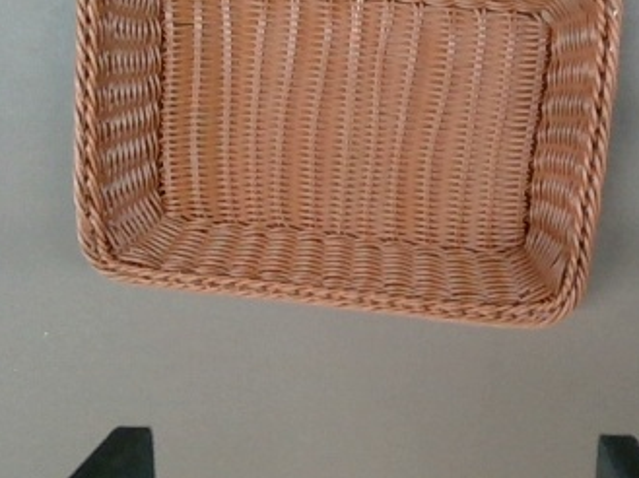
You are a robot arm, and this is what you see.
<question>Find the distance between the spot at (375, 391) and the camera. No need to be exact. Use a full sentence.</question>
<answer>The z-distance from the camera to the spot at (375, 391) is 59 centimetres.</answer>
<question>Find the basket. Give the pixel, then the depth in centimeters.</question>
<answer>(340, 280), 52 centimetres</answer>
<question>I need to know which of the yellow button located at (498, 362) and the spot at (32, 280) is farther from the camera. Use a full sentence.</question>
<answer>This photo doesn't show any yellow button.</answer>
